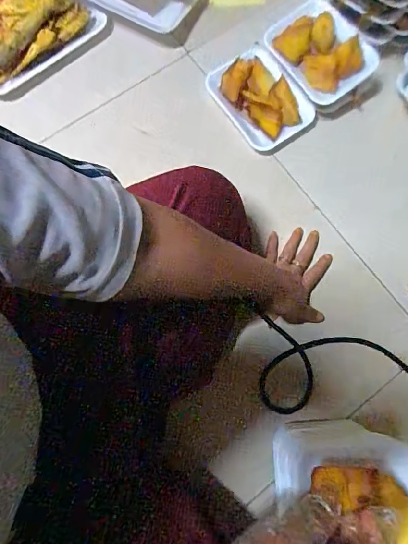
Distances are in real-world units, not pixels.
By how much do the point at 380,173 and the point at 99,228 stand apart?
0.51 m

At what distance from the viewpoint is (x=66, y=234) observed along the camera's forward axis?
0.24 m

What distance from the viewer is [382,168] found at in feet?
1.94

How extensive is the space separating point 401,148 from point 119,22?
50.5cm

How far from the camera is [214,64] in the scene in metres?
0.60

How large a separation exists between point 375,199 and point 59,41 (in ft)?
1.88

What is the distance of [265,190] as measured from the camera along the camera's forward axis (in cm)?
58.9

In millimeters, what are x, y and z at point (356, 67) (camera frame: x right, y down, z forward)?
(233, -314, 547)

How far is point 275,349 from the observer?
0.51 meters

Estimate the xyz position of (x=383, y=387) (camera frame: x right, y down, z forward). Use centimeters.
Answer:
(24.2, 15.4, 49.9)

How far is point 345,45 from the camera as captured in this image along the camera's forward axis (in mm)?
517

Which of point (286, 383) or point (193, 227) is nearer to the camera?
point (193, 227)

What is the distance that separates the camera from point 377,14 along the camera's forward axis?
535mm

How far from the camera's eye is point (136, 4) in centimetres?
60.5

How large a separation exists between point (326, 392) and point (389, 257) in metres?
0.27

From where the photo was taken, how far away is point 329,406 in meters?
0.49

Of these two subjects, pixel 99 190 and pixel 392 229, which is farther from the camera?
pixel 392 229

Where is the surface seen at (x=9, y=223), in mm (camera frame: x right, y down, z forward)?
(-107, -28, 213)

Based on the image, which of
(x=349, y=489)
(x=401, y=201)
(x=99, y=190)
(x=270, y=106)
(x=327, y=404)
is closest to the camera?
(x=99, y=190)

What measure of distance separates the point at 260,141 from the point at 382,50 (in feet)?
0.89

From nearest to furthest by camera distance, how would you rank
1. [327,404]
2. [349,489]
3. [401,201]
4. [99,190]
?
[99,190] < [349,489] < [327,404] < [401,201]

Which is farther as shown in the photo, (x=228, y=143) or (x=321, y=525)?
(x=228, y=143)

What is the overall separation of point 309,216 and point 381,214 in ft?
0.47
